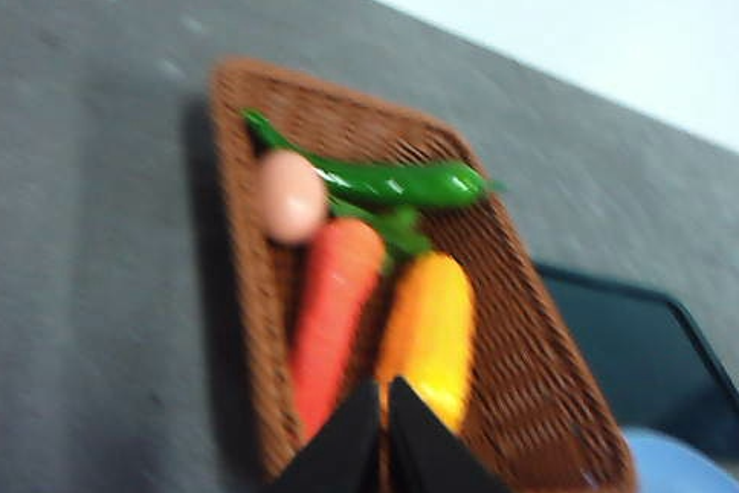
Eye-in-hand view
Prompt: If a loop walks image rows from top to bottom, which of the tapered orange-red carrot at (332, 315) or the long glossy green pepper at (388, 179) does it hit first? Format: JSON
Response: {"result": "the long glossy green pepper"}

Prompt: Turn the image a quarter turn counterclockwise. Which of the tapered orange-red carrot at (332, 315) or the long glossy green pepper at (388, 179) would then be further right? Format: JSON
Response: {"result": "the tapered orange-red carrot"}

